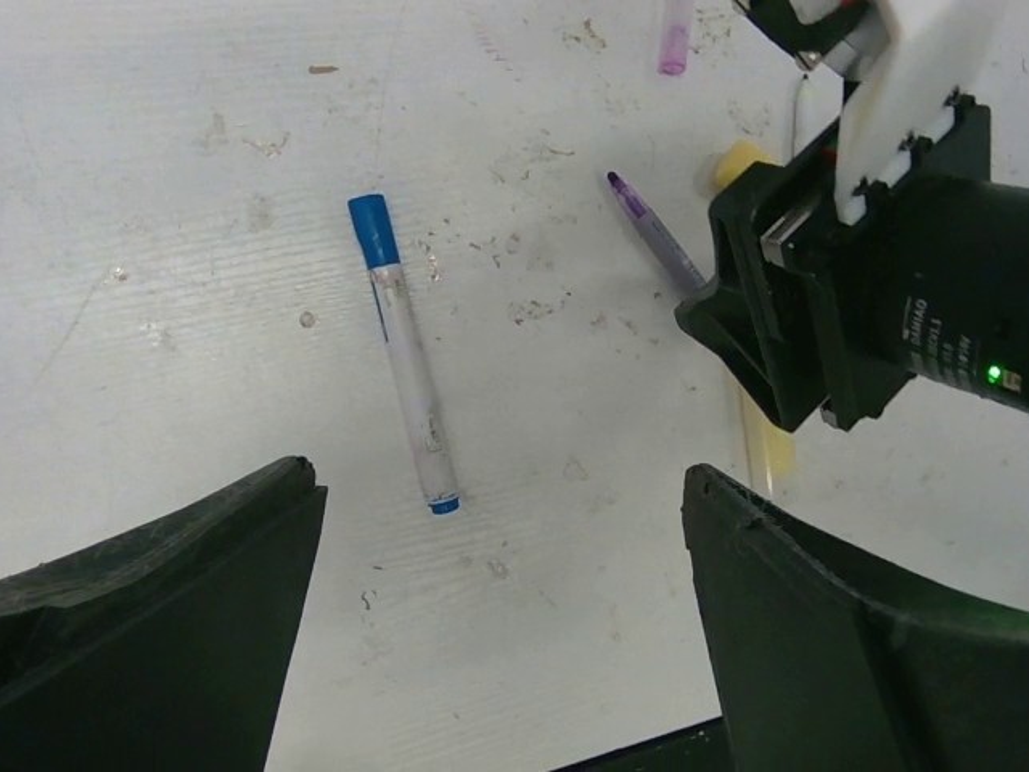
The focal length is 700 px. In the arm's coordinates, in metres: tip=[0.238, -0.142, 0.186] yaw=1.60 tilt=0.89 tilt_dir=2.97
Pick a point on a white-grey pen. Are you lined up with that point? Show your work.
White-grey pen: pixel (410, 378)
Where the gripper would land if it went straight down: (422, 424)
Error right in the image ≈ -0.005 m
Error up in the image ≈ 0.020 m
Image right, in the arm's axes = (cos(yaw), sin(yaw)) = (cos(1.60), sin(1.60)) = (-0.029, 1.000)
Image up, in the arm's axes = (-sin(yaw), cos(yaw)) = (-1.000, -0.029)
Move = error right × image right + error up × image up = -0.005 × (-0.029, 1.000) + 0.020 × (-1.000, -0.029) = (-0.020, -0.006) m
New position = tip + move = (0.238, -0.142) + (-0.020, -0.006) = (0.218, -0.148) m
Distance to move = √((-0.020)² + (-0.006)²) = 0.021 m
Lined up (within 0.02 m)? 0.021 ≥ 0.02, so no
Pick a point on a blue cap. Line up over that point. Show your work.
Blue cap: pixel (373, 230)
Where the gripper would land if it went straight down: (422, 424)
Error right in the image ≈ -0.023 m
Error up in the image ≈ 0.085 m
Image right, in the arm's axes = (cos(yaw), sin(yaw)) = (cos(1.60), sin(1.60)) = (-0.029, 1.000)
Image up, in the arm's axes = (-sin(yaw), cos(yaw)) = (-1.000, -0.029)
Move = error right × image right + error up × image up = -0.023 × (-0.029, 1.000) + 0.085 × (-1.000, -0.029) = (-0.084, -0.025) m
New position = tip + move = (0.238, -0.142) + (-0.084, -0.025) = (0.154, -0.167) m
Distance to move = √((-0.084)² + (-0.025)²) = 0.088 m
Lined up before the move (within 0.02 m)? 0.088 ≥ 0.02, so no
